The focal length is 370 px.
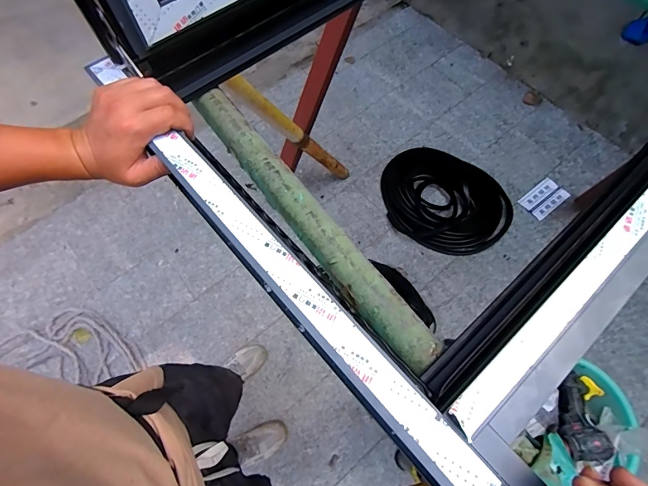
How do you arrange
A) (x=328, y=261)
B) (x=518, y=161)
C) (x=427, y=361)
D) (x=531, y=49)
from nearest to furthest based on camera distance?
(x=427, y=361) → (x=328, y=261) → (x=518, y=161) → (x=531, y=49)

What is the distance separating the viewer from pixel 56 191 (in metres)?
1.870

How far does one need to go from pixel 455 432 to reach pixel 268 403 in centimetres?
125.5

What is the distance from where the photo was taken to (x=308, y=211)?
0.471 meters

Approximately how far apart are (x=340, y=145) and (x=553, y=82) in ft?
4.226

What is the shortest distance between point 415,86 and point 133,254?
5.634 feet

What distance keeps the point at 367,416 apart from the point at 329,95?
5.221 feet

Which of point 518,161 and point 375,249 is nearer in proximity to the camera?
point 375,249

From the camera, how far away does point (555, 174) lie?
6.040 feet

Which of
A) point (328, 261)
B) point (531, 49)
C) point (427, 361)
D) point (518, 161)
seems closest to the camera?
point (427, 361)

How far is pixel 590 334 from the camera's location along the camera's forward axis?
33.0cm

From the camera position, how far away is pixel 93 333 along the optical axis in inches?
59.03

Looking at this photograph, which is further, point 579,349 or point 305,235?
point 305,235

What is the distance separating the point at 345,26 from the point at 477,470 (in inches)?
46.64

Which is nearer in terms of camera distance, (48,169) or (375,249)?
(48,169)

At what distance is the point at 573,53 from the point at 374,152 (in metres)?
1.380

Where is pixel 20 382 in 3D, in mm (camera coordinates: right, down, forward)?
(-256, 117, 308)

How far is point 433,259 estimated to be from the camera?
1645 millimetres

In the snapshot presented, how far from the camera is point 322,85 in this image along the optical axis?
1291 mm

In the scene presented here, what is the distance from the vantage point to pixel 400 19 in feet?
7.449

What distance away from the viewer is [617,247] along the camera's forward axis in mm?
368

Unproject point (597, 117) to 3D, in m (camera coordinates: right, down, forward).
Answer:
(1.495, -0.684, 2.002)

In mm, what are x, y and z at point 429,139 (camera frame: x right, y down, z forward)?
(547, -538, 1905)
